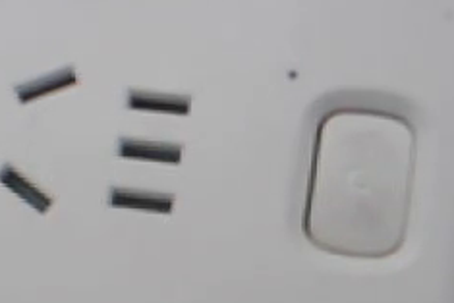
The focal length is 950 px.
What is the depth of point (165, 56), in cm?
10.6
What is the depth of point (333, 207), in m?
0.10
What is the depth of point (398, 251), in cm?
9.9
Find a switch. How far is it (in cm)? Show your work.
Pixel: (364, 153)
Endpoints: (352, 253), (370, 115)
Span in the image = sqrt((370 - 352)^2 + (253 - 115)^2) = 139 px
Real span: about 1.6 cm
Depth = focal length * real span / span in the image = 950 * 1.6 / 139 = 10.9 cm
